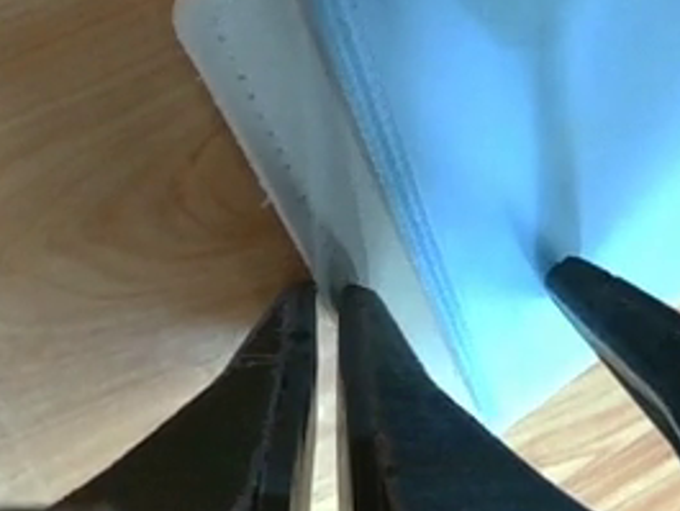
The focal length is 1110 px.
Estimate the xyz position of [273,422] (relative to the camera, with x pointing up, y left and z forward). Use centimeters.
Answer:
(-1.4, 0.6, 9.7)

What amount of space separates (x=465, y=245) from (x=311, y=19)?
4.4cm

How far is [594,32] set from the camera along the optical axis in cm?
14.2

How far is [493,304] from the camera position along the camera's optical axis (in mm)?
163

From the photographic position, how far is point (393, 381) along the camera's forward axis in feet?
0.35

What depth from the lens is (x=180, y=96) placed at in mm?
125

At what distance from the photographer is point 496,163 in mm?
146

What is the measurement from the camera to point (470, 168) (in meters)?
0.14

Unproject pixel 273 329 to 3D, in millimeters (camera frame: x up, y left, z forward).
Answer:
(-8, 7, 125)

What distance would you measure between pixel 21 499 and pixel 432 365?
0.196 ft

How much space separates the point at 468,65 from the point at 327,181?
0.02 m

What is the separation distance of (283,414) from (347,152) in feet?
0.14

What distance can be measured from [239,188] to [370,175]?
0.02m

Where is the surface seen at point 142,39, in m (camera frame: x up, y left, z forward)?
(0.023, 0.021, 0.118)

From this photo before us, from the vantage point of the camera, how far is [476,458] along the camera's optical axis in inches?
3.54

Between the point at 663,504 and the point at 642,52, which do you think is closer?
the point at 642,52

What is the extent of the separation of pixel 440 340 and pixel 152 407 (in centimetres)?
4.2

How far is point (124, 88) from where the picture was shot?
121 millimetres

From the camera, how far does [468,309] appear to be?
0.16 metres
